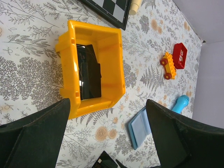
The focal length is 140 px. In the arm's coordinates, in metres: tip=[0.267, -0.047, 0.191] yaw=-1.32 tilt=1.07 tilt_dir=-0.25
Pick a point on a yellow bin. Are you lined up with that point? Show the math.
Yellow bin: pixel (112, 87)
Going straight down, the gripper lands at: (52, 93)
Gap right in the image: about 0.121 m
Gap up in the image: about 0.012 m
Image right, in the arm's axes = (cos(yaw), sin(yaw)) = (cos(-1.32), sin(-1.32)) = (0.248, -0.969)
Image up, in the arm's axes = (-sin(yaw), cos(yaw)) = (0.969, 0.248)
Move = gap right * image right + gap up * image up = 0.121 * (0.248, -0.969) + 0.012 * (0.969, 0.248) = (0.042, -0.114) m
Target = tip + move = (0.267, -0.047) + (0.042, -0.114) = (0.309, -0.161) m
Length of the move = sqrt(0.042^2 + (-0.114)^2) = 0.121 m
Lined up (within 0.02 m)? 0.121 >= 0.02, so no
